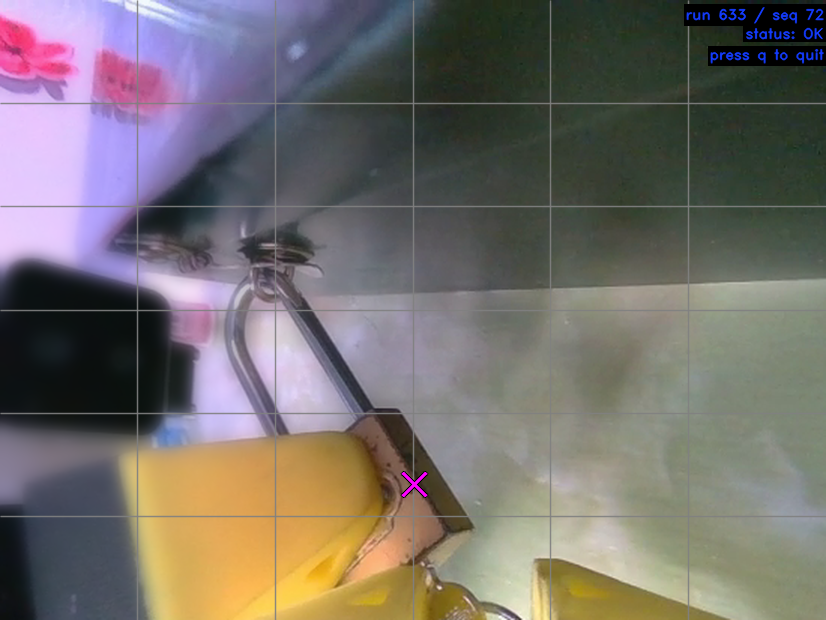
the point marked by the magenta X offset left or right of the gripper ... Left 10 millimetres
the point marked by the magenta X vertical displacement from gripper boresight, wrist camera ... Up 16 millimetres
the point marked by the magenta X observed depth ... 92 millimetres
